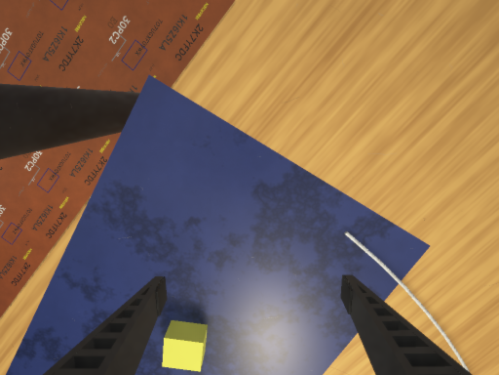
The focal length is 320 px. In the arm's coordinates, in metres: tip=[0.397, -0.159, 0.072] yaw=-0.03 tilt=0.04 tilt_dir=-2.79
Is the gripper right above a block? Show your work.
Block: pixel (184, 346)
Spot straight below the gripper: (257, 207)
Error right in the picture ≈ -0.071 m
Error up in the picture ≈ -0.132 m
Picture right, in the arm's axes = (cos(yaw), sin(yaw)) = (cos(-0.03), sin(-0.03)) = (1.000, -0.030)
Picture up, in the arm's axes = (-sin(yaw), cos(yaw)) = (0.030, 1.000)
Move = error right * picture right + error up * picture up = -0.071 * (1.000, -0.030) + (-0.132) * (0.030, 1.000) = (-0.075, -0.130) m
New position = tip + move = (0.397, -0.159) + (-0.075, -0.130) = (0.322, -0.289) m
Length of the move = sqrt((-0.075)^2 + (-0.130)^2) = 0.150 m
Lined up (within 0.02 m)? 0.150 >= 0.02, so no
